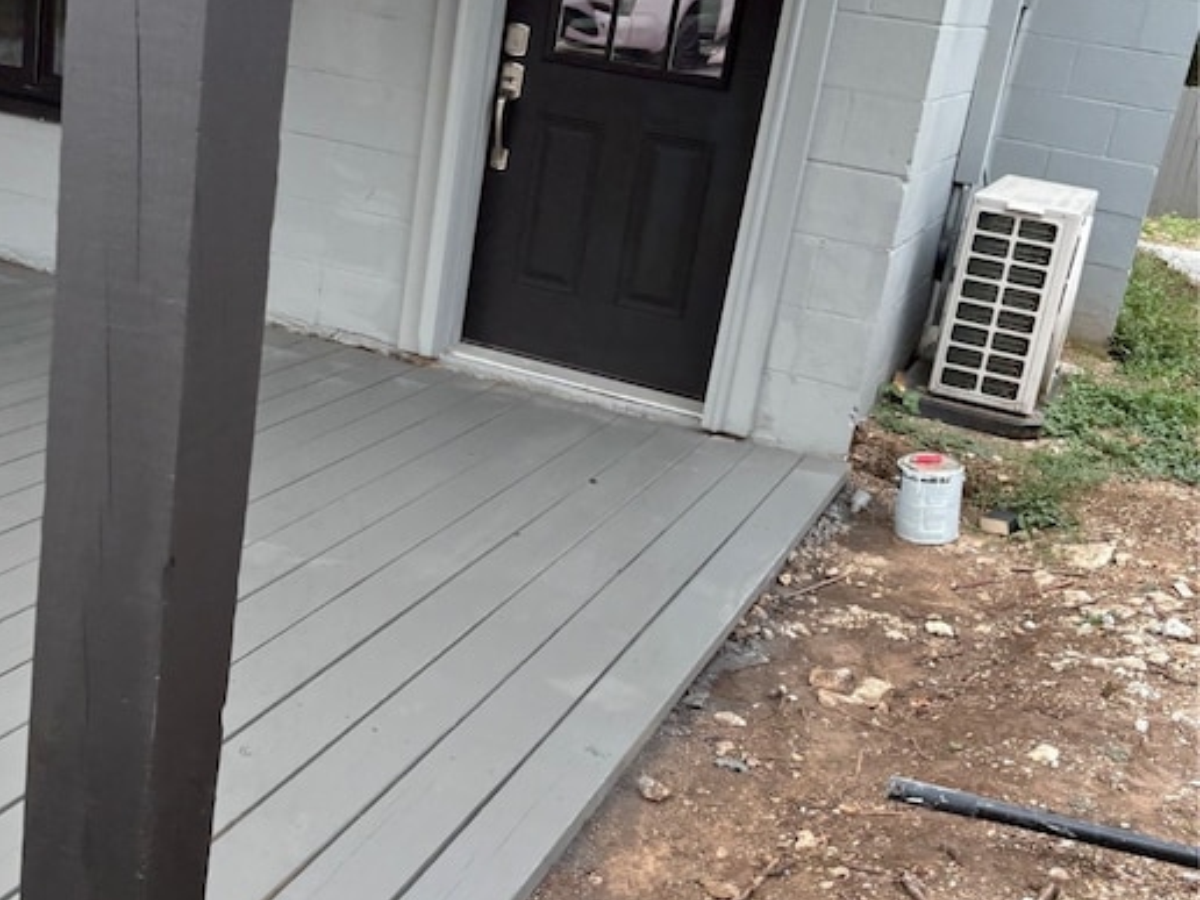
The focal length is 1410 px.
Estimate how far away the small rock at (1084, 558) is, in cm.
363.3
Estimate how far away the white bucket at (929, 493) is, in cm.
367.8
